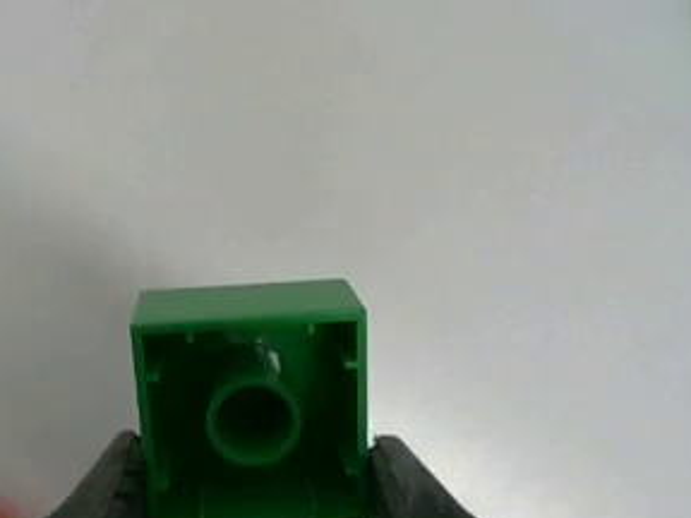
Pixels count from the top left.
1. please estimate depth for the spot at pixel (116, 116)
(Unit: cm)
Approximately 28.1 centimeters.
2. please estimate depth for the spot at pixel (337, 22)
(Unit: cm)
Approximately 29.3 centimeters.
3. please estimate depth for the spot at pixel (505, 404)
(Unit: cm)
Approximately 28.0 centimeters.
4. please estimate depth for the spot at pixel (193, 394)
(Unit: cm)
Approximately 13.8 centimeters.
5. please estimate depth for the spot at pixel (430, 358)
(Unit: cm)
Approximately 28.0 centimeters.
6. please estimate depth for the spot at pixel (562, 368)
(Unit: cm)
Approximately 28.4 centimeters.
